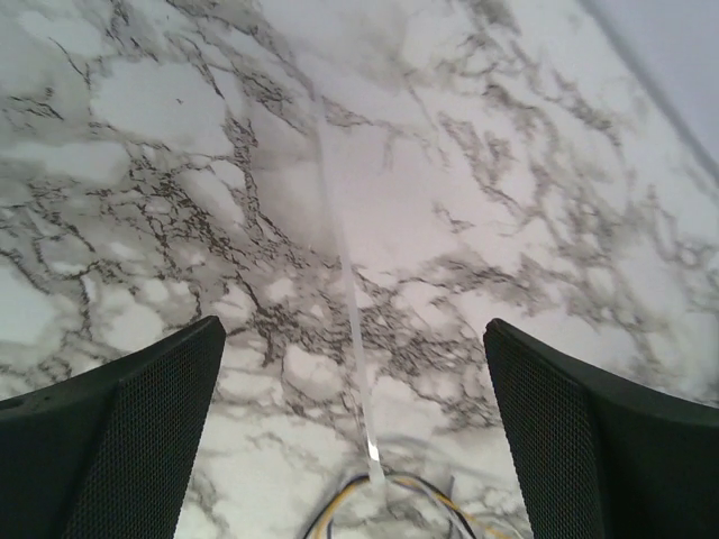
Comparing the point at (x=212, y=230) with the point at (x=21, y=416), the nearer to the camera is the point at (x=21, y=416).
The distance from the camera to the point at (x=651, y=373) is 409 mm.
The depth of the point at (x=111, y=355) is 184 mm.
In camera coordinates, the point at (x=524, y=445) has a depth of 116 mm.
The camera is separated from the point at (x=382, y=215) by 250 mm.
The depth at the point at (x=562, y=327) is 338 mm.
